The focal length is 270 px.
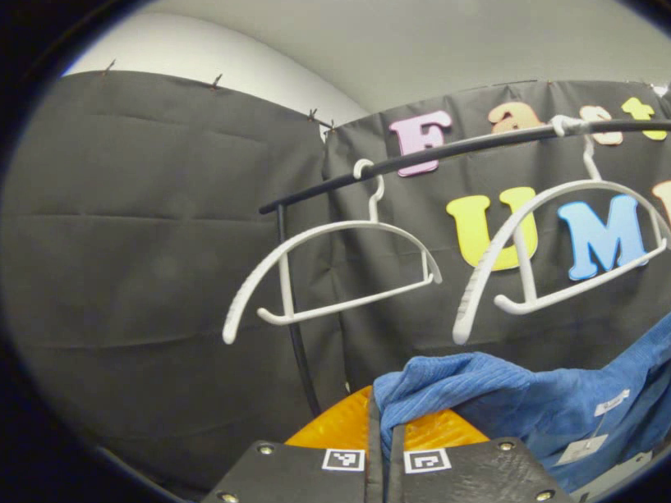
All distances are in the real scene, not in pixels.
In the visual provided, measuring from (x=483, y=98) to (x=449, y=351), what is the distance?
3.868ft

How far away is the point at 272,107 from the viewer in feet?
3.72

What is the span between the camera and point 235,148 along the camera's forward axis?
0.94m

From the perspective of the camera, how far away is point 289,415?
781 mm

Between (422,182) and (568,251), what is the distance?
2.041 feet

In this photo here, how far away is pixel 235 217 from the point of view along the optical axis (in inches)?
34.69

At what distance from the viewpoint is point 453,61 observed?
5.262ft

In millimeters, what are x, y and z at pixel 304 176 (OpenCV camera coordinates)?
(-155, -394, 1173)

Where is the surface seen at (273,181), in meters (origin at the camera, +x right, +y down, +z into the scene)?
(-0.265, -0.323, 1.040)

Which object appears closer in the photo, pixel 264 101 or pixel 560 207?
pixel 560 207

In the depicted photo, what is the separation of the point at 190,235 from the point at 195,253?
6.3 cm

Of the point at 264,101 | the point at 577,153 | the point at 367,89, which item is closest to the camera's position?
the point at 577,153

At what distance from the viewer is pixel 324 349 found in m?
0.95

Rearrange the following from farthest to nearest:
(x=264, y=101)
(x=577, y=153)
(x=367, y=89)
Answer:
(x=367, y=89)
(x=264, y=101)
(x=577, y=153)

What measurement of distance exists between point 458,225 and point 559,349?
611 mm

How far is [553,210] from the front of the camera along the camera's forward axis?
2.076ft

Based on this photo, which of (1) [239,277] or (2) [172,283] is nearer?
(2) [172,283]

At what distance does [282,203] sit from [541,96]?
3.617 ft

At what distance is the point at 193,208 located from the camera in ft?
2.53

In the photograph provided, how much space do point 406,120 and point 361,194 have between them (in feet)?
1.56

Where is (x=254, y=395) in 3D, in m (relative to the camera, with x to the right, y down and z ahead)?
(-0.301, 0.541, 0.737)

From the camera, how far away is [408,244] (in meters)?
0.91

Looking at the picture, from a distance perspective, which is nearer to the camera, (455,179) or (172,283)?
(172,283)
